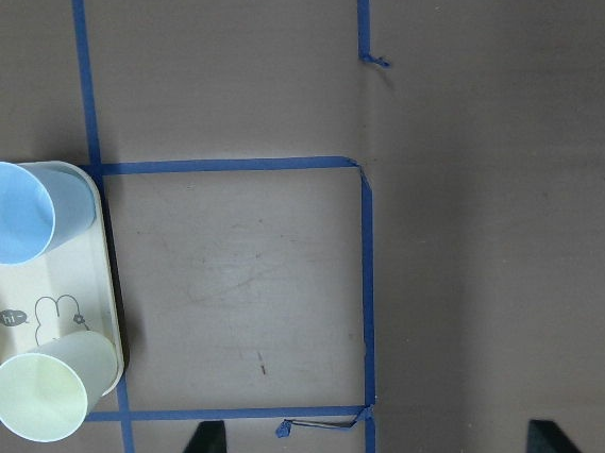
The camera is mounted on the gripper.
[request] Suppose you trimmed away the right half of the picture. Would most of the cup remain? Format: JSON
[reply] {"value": "yes"}
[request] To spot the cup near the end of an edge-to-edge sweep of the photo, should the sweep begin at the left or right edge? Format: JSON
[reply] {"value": "right"}
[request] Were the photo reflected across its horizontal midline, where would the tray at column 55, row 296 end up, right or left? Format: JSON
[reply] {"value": "left"}
